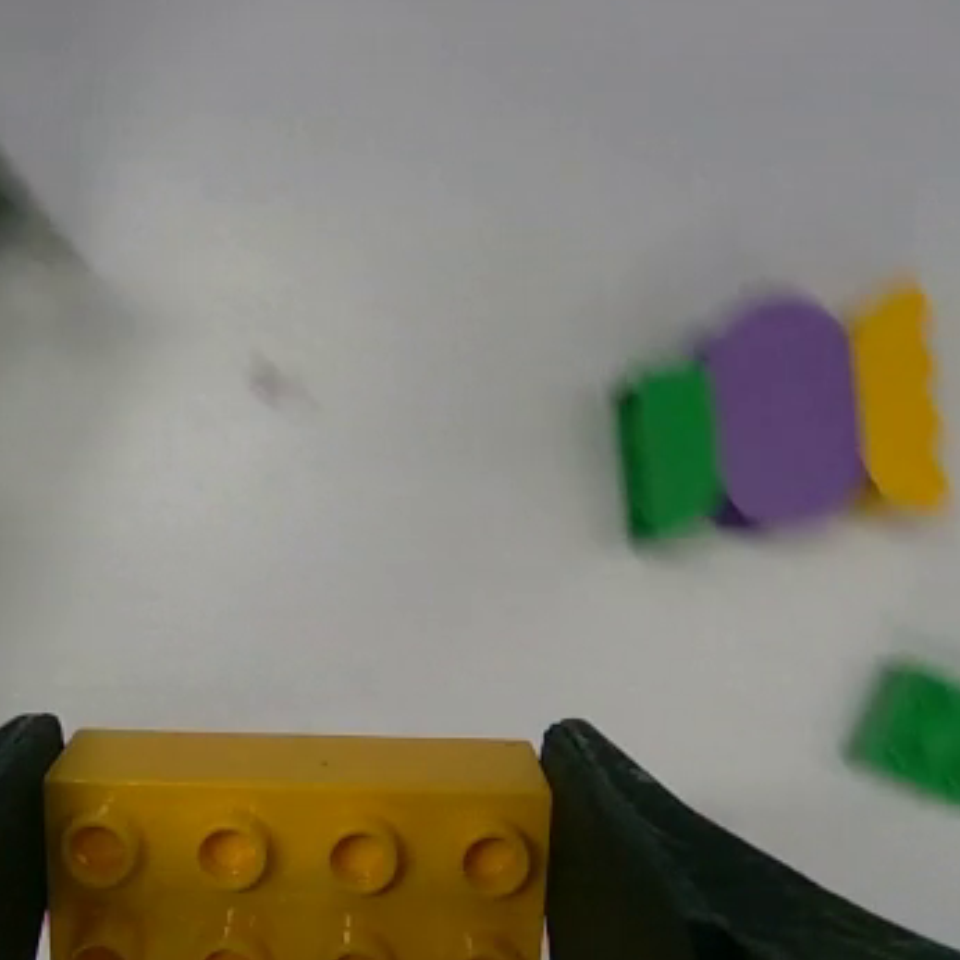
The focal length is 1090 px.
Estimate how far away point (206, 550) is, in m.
0.315
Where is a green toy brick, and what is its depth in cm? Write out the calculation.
Location: (933, 731)
Opposite edges: (907, 784), (952, 683)
Span in the image = sqrt((952 - 907)^2 + (784 - 683)^2) = 111 px
Physical span ≈ 3.0 cm
Distance = focal length * physical span / span in the image = 1090 * 3.0 / 111 = 29.5 cm
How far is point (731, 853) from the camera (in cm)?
9.7
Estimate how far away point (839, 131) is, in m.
0.307
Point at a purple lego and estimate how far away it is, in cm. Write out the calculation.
Location: (778, 362)
Opposite edges: (770, 301), (800, 521)
Span in the image = sqrt((800 - 770)^2 + (521 - 301)^2) = 222 px
Physical span ≈ 5.7 cm
Distance = focal length * physical span / span in the image = 1090 * 5.7 / 222 = 28.0 cm
